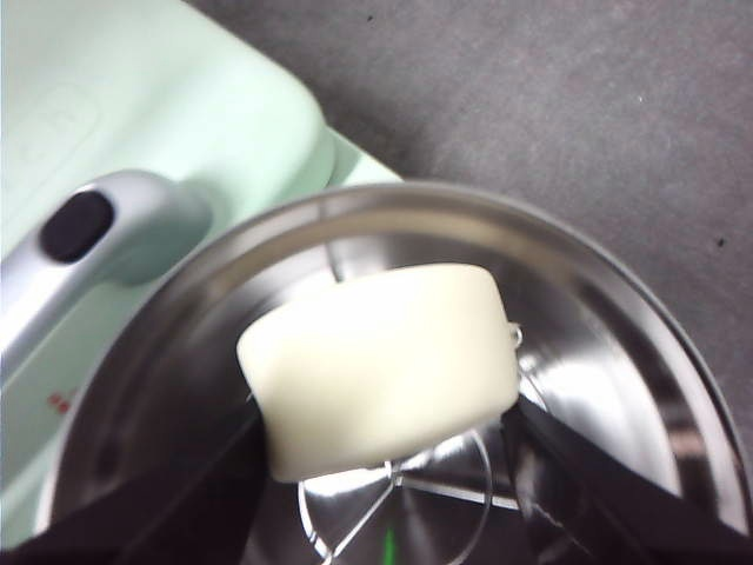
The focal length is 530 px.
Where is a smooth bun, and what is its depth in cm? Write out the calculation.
Pixel: (382, 366)
Edges: (357, 278), (410, 456)
Size in the image = √((410 − 357)² + (456 − 278)²) = 186 px
Actual size ≈ 3.4 cm
Distance = focal length × actual size / size in the image = 530 × 3.4 / 186 = 9.7 cm
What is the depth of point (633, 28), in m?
0.29
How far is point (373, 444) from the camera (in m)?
0.10
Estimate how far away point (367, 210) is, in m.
0.13
